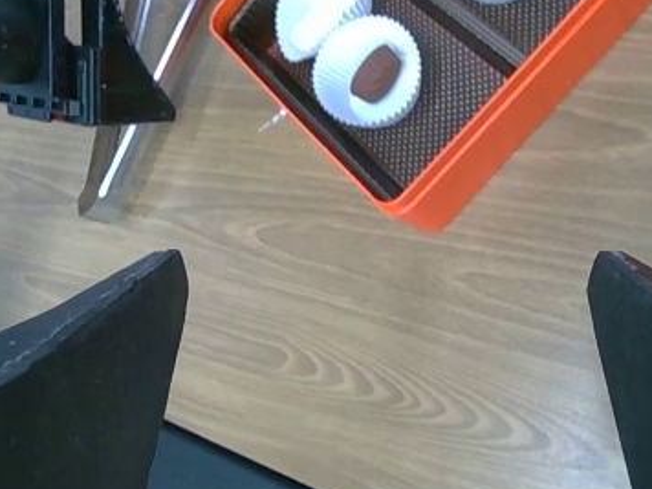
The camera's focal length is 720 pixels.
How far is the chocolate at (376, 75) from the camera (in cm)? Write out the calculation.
Real size ≈ 3.3 cm
Edge pixels: (359, 96), (395, 55)
Size in pixels = √((395 - 359)² + (96 - 55)²) = 55 px
Depth = focal length · real size / size in pixels = 720 · 3.3 / 55 = 43.2 cm
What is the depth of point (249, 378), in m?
0.47
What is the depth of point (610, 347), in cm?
13.9
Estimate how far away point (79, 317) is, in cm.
10.4
